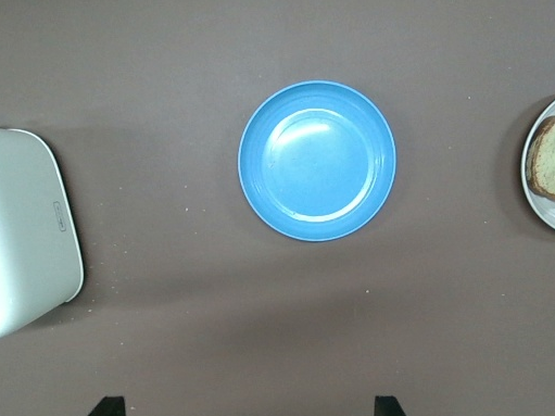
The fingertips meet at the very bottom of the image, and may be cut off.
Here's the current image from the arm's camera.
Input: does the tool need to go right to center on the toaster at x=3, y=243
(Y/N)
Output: N.
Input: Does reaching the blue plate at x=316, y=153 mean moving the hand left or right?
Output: Right.
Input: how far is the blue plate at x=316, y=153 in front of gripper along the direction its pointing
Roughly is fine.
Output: Around 39 cm.
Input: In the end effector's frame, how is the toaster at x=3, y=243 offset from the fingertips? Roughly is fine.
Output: Left by 26 cm, up by 4 cm and forward by 25 cm.
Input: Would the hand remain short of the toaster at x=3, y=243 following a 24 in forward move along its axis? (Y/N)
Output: N.
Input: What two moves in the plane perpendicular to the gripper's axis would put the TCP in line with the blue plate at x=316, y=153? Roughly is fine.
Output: Right by 6 cm and up by 15 cm.
